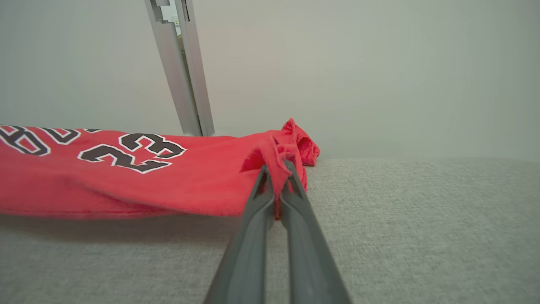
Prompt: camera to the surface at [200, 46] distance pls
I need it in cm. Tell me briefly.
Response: It's about 37.8 centimetres away.

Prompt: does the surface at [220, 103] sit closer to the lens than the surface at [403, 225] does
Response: No

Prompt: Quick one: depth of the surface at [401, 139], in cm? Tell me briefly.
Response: That's 48.6 centimetres.

